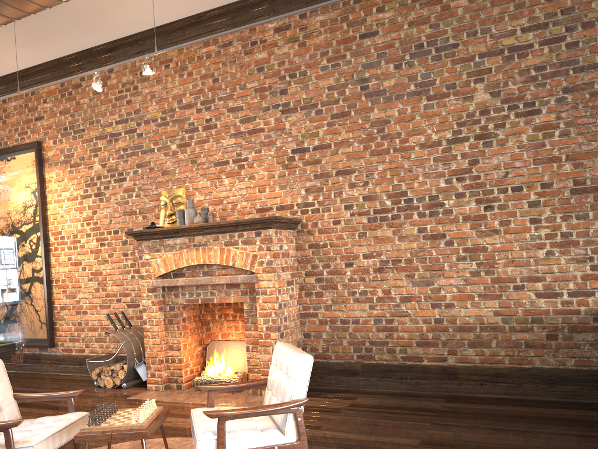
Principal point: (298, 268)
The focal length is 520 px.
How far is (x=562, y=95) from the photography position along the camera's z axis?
184 inches

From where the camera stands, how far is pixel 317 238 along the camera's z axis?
226 inches

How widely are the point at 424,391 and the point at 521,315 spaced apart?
1.21 meters

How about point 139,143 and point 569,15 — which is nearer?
point 569,15

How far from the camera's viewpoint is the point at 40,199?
7.48 metres

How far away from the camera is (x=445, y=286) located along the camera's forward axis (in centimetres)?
517

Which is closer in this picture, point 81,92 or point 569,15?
point 569,15

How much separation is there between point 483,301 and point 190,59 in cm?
446

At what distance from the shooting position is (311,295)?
5.80 meters

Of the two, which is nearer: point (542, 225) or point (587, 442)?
point (587, 442)

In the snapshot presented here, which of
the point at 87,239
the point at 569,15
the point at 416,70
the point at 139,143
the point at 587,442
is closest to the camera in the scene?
the point at 587,442

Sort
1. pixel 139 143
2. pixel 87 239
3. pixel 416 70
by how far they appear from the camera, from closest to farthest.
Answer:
pixel 416 70 → pixel 139 143 → pixel 87 239

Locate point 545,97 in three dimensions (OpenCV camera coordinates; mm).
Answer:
(2251, -1562, 4724)

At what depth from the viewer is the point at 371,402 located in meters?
5.08

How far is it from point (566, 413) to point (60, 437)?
3.94 m

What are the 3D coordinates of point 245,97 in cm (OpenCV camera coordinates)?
(-63, -200, 606)

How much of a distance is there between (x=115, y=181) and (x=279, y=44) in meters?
2.85

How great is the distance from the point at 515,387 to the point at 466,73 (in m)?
3.04

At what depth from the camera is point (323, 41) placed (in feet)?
18.5

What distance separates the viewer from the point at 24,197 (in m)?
7.68

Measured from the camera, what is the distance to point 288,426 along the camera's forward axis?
10.2 feet

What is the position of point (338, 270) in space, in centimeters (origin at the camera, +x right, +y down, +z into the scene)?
(43, 2, 565)

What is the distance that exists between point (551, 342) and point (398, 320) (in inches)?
56.6
